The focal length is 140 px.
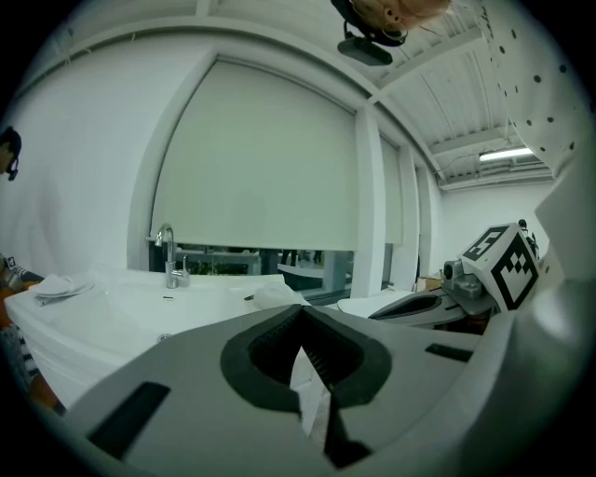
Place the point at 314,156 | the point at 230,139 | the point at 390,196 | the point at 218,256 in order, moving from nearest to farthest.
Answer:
1. the point at 230,139
2. the point at 314,156
3. the point at 218,256
4. the point at 390,196

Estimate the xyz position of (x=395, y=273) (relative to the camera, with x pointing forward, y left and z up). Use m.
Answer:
(1.765, -1.395, -0.559)

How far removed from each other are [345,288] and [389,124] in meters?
2.22

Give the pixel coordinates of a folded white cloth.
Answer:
(58, 286)

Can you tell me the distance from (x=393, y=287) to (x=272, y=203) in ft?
6.06

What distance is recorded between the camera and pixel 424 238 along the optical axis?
6.810ft

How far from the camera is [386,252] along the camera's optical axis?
1.83 meters

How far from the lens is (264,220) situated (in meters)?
0.87

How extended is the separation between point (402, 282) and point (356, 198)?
143.0 cm

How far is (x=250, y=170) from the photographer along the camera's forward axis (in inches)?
32.39

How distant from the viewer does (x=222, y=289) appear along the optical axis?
541 mm

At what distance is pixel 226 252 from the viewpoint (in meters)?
1.26

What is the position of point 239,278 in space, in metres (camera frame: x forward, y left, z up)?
(0.629, 0.282, -0.207)

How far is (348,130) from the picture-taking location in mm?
1235

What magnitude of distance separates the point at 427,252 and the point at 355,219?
78.85 inches

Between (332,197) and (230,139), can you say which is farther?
(332,197)

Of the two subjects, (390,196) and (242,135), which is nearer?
(242,135)

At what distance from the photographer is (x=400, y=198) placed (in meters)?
1.74
